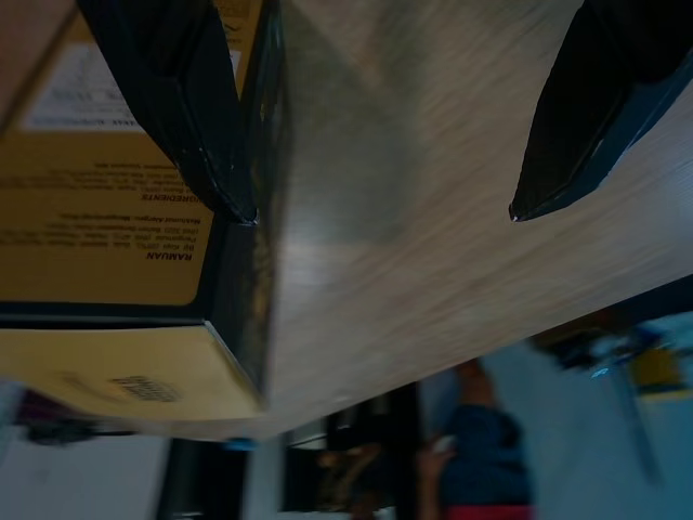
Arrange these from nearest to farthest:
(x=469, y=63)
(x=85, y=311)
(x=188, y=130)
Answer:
1. (x=188, y=130)
2. (x=85, y=311)
3. (x=469, y=63)

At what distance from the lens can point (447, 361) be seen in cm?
54.0

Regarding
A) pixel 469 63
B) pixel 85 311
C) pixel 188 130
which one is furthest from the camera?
pixel 469 63

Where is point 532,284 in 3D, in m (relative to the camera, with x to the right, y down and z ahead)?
(0.168, 0.016, 0.386)

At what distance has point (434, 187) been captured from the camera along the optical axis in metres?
0.28

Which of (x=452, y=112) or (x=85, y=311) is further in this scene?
(x=452, y=112)

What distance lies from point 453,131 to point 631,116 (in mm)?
178

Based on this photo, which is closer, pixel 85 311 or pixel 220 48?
pixel 220 48

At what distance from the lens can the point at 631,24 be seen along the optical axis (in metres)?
0.07

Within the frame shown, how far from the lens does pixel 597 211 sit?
29.9 cm

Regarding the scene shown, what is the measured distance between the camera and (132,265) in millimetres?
116

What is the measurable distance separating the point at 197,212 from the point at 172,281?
2.2 centimetres

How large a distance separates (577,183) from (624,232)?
0.29m

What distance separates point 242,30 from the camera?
0.15 metres

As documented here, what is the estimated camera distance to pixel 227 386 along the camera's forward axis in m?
0.15

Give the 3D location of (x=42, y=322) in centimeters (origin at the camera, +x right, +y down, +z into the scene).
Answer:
(-7.9, 1.5, 11.1)

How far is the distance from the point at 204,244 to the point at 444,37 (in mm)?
147

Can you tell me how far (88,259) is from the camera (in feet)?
0.38

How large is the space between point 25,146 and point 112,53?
10.0 centimetres

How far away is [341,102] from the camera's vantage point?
22.4 centimetres

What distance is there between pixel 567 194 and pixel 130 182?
0.12 m

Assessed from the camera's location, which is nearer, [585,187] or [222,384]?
[585,187]

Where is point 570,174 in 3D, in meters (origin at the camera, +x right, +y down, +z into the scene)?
(0.045, -0.018, 0.085)
